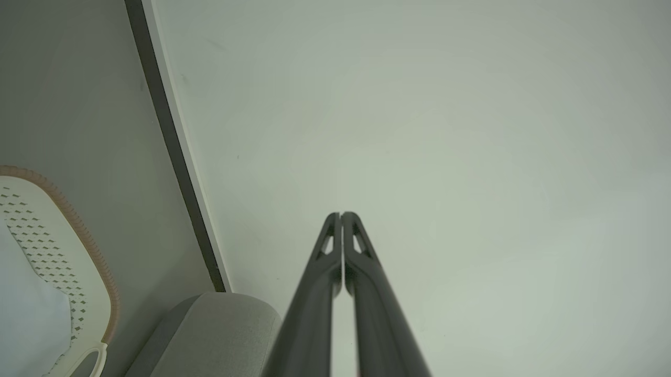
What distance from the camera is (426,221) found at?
80.8 cm

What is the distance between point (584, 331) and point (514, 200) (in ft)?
2.66

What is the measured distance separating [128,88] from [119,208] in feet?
0.91

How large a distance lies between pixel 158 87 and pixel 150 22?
0.470ft

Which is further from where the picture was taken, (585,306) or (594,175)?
(585,306)

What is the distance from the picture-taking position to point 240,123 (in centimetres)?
67.7

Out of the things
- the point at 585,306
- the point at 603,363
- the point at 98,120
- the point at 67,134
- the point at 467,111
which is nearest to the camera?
the point at 67,134

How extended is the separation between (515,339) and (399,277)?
0.65 metres

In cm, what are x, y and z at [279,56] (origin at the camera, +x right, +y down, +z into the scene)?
(-13.3, -34.0, 59.8)

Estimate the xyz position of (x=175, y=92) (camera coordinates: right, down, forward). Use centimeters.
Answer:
(-40.7, -27.3, 63.8)

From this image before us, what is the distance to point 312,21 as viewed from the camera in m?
0.56

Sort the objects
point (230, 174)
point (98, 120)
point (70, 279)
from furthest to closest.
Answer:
point (230, 174)
point (98, 120)
point (70, 279)

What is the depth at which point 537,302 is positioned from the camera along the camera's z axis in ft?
3.15

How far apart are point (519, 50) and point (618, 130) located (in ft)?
1.25

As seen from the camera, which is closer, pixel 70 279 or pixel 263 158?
pixel 70 279

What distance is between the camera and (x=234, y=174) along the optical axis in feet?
2.46

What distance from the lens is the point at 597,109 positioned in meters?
0.63

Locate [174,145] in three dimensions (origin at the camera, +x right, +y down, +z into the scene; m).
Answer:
(-0.452, -0.151, 0.704)

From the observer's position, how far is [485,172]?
2.375 feet

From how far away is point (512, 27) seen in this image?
55.4 cm

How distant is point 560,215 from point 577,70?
0.42 m

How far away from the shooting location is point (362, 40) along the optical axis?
1.895ft

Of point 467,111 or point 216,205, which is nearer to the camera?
point 467,111
